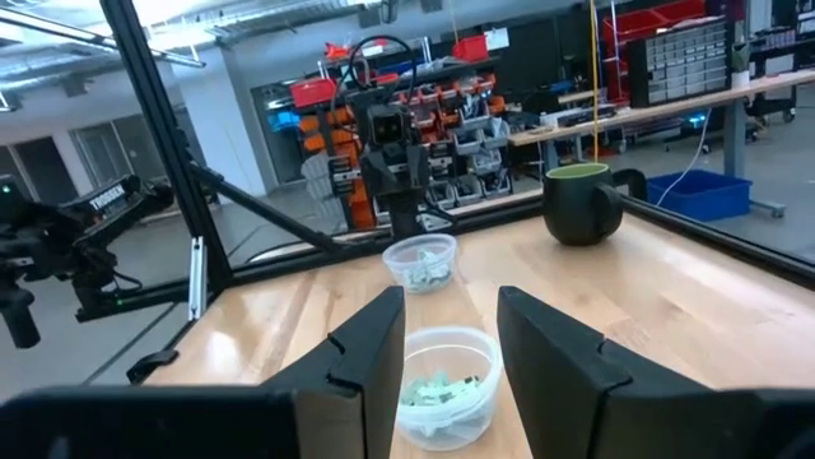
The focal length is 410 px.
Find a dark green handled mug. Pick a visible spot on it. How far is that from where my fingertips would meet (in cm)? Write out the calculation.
Where the fingertips would meet: pixel (449, 302), depth ≈ 10.9 cm
Dark green handled mug: pixel (581, 196), depth ≈ 55.9 cm
Forward = object depth - fingertip depth = 55.9 - 10.9 = 45.0 cm
Right of the fingertips ≈ 22.3 cm
Down from the fingertips ≈ -6.6 cm
Total distance = √(forward² + right² + down²) = √(45.0² + 22.3² + (-6.6)²) = 50.7 cm
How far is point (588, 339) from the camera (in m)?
0.074
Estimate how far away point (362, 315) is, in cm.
8.6
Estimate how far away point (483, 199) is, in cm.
242.0
